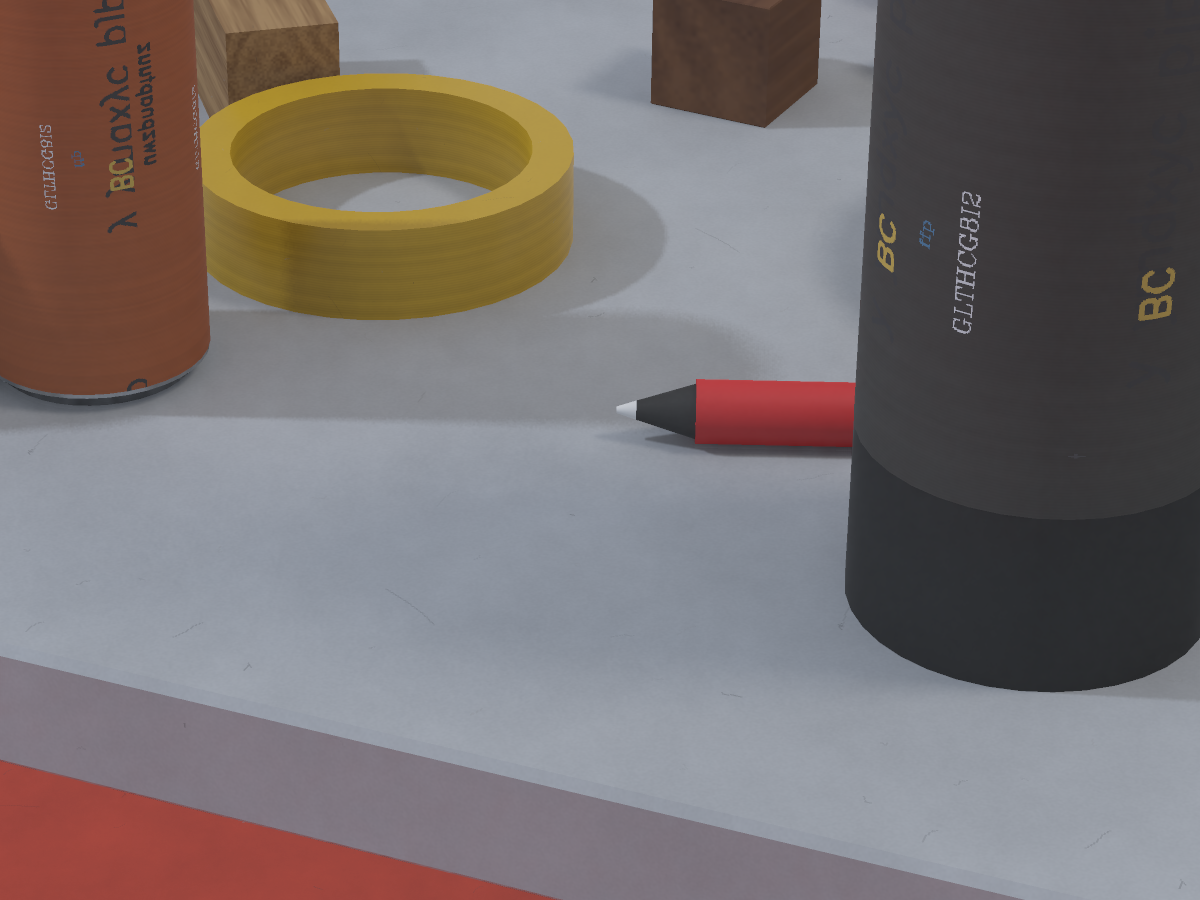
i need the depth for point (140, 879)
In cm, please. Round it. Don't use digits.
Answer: one hundred eighty-nine centimetres
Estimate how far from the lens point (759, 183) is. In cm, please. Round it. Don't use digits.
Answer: eighty-seven centimetres
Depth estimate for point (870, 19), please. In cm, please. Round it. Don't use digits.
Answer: ninety-seven centimetres
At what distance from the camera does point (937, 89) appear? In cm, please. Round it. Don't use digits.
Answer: sixty-one centimetres
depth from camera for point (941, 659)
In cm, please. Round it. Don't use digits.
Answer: sixty-six centimetres
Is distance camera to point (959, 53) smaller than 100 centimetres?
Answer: yes
